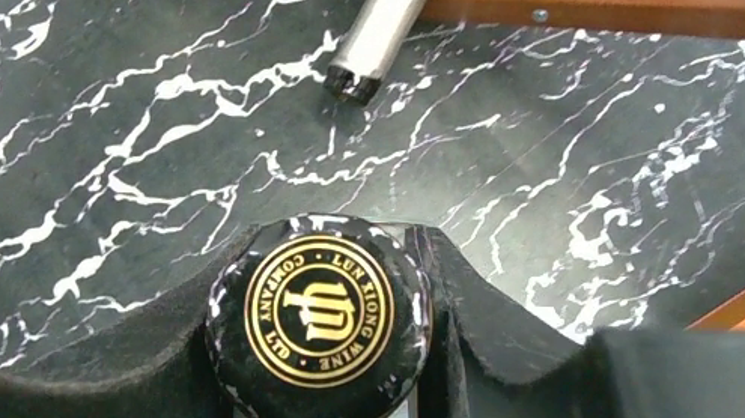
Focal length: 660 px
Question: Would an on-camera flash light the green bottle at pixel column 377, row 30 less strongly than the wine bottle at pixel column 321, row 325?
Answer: yes

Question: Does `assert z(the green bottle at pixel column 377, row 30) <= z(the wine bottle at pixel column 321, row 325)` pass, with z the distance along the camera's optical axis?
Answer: no

